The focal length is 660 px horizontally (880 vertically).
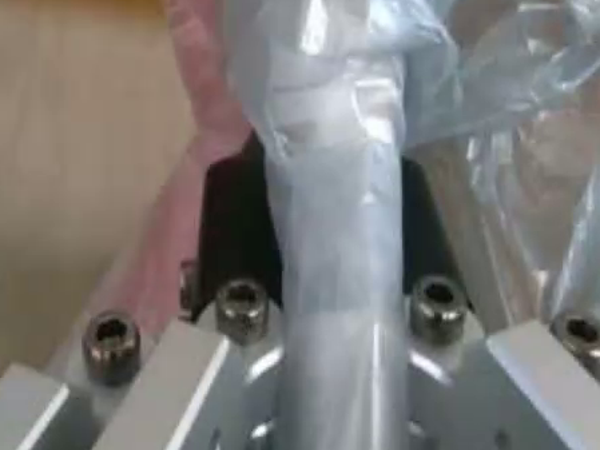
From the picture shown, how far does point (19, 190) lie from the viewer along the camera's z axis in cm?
37.6

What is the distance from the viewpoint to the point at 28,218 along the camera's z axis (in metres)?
0.37

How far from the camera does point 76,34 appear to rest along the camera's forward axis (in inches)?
16.65

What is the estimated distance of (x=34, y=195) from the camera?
0.38 meters

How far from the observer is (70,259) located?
1.241ft

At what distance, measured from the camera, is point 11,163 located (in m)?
0.38

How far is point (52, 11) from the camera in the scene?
42.1cm
